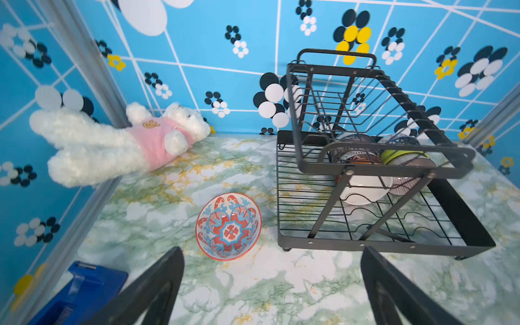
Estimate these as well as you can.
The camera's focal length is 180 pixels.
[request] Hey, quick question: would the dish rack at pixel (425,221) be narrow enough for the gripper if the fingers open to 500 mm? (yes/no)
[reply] yes
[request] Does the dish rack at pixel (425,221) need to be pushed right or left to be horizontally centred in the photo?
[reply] left
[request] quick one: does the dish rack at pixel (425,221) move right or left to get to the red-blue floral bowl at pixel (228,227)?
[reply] left
